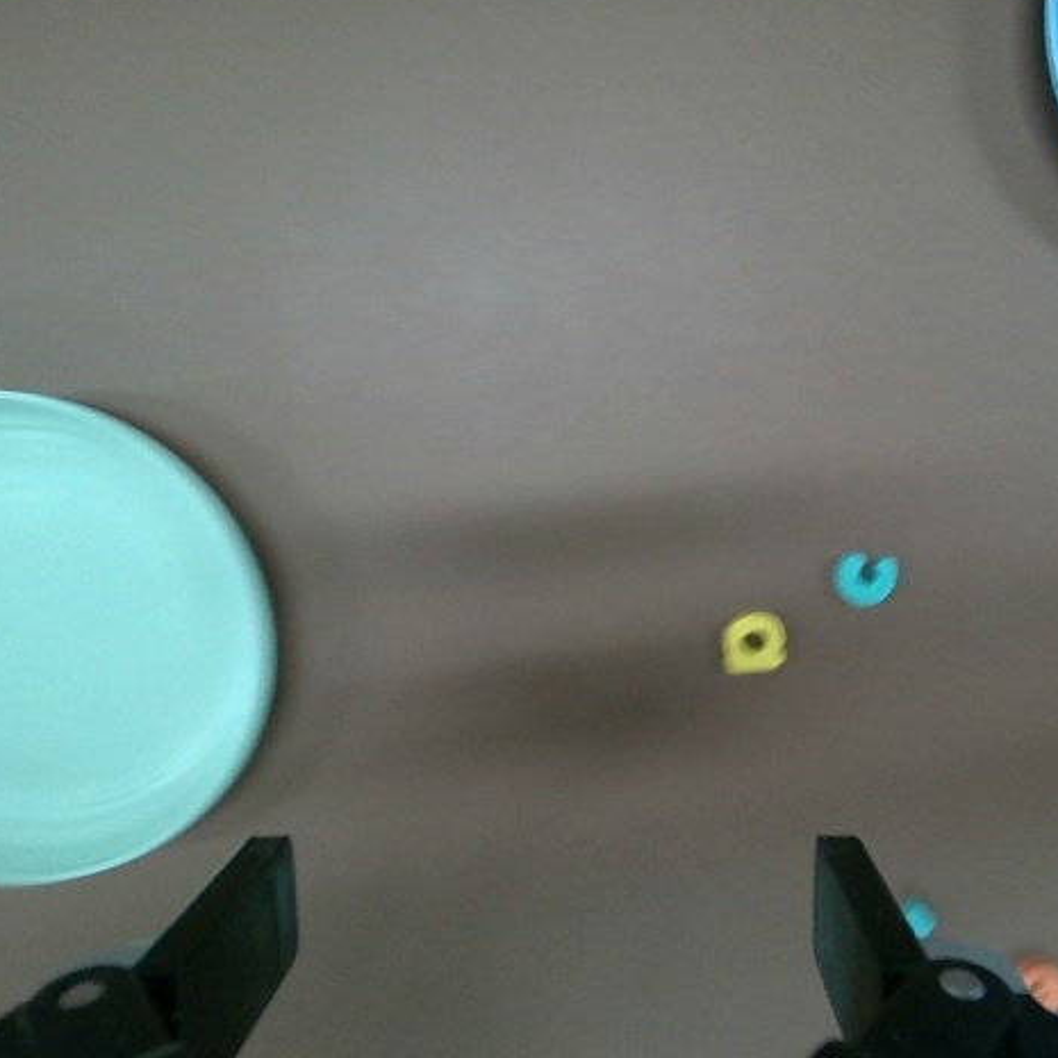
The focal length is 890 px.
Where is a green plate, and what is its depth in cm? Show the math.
Location: (39, 640)
Edge pixels: (77, 406), (77, 877)
Size in pixels = 877 - 406 = 471 px
Real size ≈ 19.5 cm
Distance = focal length * real size / size in pixels = 890 * 19.5 / 471 = 36.8 cm
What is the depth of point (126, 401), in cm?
37.1
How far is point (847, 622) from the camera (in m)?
0.411
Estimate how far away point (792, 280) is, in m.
0.386
